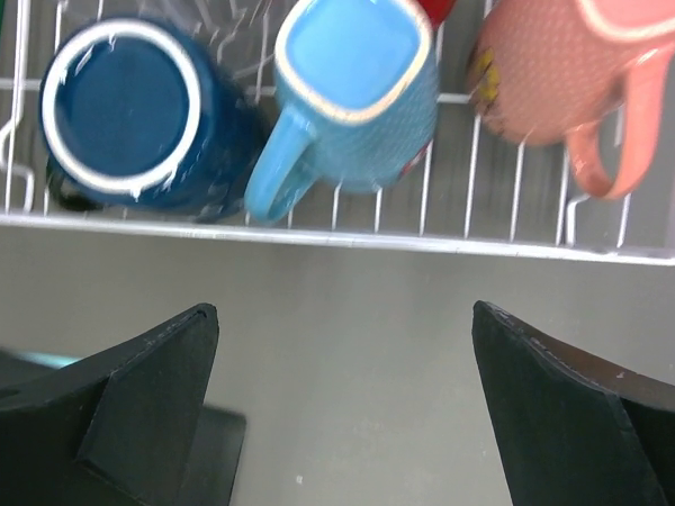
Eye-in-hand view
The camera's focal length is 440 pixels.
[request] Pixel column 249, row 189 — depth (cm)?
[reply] 20.2 cm
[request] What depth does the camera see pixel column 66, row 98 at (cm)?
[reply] 18.7 cm
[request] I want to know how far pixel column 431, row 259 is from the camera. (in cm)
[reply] 30.2 cm
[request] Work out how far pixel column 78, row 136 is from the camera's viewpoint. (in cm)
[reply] 18.7 cm
